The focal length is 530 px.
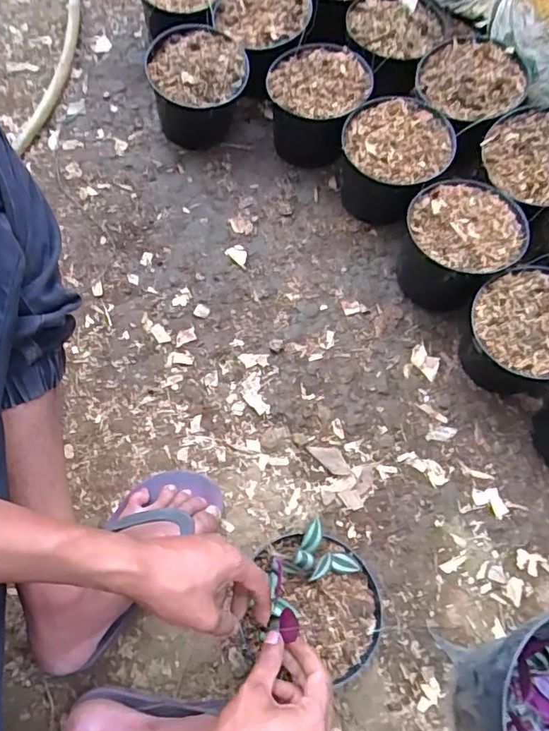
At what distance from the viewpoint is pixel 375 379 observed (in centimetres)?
73.9

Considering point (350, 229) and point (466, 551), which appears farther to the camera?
point (350, 229)

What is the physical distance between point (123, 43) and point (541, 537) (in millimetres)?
1028

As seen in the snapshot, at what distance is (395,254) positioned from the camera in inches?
31.98

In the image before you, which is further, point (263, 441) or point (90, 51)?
point (90, 51)

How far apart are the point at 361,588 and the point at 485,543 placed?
20.7 centimetres

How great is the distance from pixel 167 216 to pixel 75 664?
2.075 feet

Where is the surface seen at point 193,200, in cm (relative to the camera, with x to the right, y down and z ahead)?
(-13.5, -25.4, 84.1)

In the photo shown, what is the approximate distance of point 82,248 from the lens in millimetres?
787

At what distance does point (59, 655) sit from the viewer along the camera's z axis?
1.527ft

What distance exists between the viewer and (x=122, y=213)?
32.19 inches

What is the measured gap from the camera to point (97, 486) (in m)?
0.641

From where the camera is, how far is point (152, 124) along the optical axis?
2.935 ft

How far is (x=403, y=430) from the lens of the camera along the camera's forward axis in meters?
0.722

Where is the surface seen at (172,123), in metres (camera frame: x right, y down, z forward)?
(-0.173, -0.386, 0.871)

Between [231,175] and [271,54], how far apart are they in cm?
17.5

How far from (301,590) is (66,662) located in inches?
9.70

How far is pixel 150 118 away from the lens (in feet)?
2.942

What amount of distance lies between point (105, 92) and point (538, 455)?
888mm

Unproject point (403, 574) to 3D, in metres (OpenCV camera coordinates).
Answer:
(0.150, 0.258, 0.647)

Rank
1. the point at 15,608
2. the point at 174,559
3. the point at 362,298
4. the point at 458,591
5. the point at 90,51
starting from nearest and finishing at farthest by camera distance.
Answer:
1. the point at 174,559
2. the point at 15,608
3. the point at 458,591
4. the point at 362,298
5. the point at 90,51

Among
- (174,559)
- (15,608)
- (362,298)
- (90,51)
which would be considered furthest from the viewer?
(90,51)

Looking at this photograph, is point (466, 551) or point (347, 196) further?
point (347, 196)
